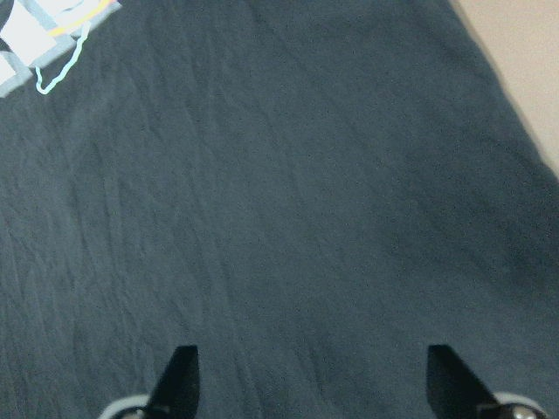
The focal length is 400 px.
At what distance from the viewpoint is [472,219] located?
21.2 cm

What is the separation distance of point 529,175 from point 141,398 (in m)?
0.271

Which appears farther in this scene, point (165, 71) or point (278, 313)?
point (165, 71)

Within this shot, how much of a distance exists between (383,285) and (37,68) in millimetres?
361

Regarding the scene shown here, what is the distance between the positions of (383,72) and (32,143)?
11.92 inches

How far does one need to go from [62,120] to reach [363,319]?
297 mm

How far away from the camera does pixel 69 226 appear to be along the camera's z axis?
0.326m

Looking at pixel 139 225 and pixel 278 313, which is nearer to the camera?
pixel 278 313

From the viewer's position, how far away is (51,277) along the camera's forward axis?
328mm

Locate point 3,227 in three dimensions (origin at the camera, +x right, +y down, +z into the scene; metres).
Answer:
(-0.245, 0.017, 0.355)

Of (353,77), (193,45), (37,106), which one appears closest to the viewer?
(353,77)

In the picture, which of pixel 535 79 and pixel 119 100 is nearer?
pixel 535 79

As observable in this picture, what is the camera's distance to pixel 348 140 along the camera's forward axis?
9.75 inches

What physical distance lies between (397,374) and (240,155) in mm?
160

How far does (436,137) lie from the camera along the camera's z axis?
226 millimetres

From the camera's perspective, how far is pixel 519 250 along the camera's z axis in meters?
0.202

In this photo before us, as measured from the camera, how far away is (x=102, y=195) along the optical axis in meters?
0.313

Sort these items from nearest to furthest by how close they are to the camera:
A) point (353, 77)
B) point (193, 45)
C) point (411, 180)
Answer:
1. point (411, 180)
2. point (353, 77)
3. point (193, 45)

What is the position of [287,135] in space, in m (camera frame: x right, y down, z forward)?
(0.005, -0.046, 0.258)

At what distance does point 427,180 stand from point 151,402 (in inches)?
7.00

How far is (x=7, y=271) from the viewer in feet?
1.145

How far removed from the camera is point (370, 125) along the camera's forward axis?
0.244 meters

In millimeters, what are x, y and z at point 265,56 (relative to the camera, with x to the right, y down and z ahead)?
(-10, -104, 277)
